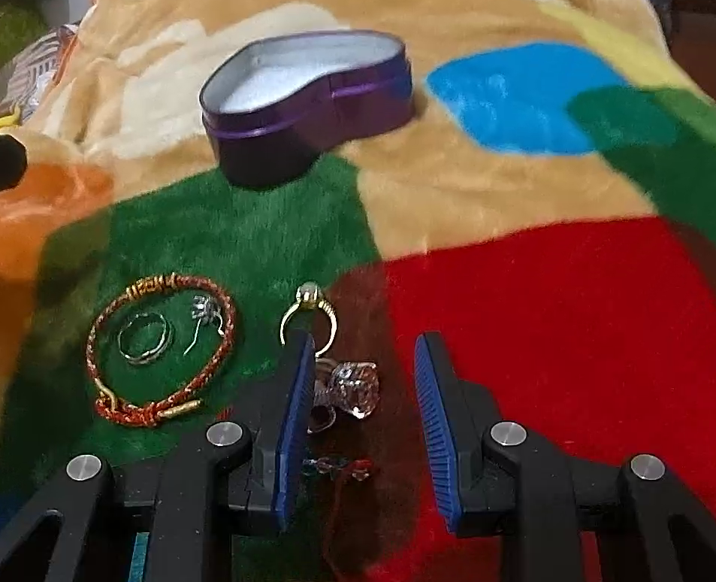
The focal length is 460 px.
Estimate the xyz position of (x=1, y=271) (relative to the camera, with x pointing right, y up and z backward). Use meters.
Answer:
(-0.164, 0.003, -0.169)

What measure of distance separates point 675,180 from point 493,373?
0.386ft

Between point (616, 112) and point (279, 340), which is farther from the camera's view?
point (616, 112)

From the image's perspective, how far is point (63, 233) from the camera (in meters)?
0.195

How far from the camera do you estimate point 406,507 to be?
4.45 inches

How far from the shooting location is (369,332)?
0.144 meters

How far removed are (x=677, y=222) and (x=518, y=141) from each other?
75 mm

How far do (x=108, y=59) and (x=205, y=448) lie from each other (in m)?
0.390

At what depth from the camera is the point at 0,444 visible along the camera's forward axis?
127mm

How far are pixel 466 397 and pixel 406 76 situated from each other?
15.5 cm

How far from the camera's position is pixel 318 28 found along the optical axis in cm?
28.3

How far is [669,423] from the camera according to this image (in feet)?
0.347

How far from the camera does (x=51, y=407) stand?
140 millimetres

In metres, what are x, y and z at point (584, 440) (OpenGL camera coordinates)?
(0.061, -0.042, -0.111)

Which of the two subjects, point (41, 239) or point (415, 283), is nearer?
point (415, 283)

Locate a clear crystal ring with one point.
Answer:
(351, 386)

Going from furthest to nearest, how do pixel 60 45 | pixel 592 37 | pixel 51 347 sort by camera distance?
1. pixel 60 45
2. pixel 592 37
3. pixel 51 347

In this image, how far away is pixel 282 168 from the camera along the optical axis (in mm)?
187
